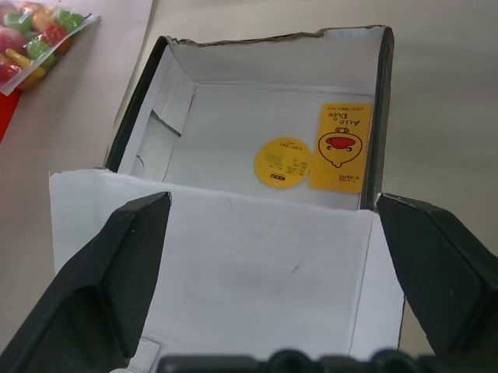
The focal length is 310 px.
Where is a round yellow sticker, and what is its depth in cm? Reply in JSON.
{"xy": [284, 162], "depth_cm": 23.9}
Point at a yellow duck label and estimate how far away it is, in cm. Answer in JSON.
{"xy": [340, 148], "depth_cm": 23.1}
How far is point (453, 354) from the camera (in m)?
0.063
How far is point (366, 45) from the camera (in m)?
0.195
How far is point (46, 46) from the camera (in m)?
0.332
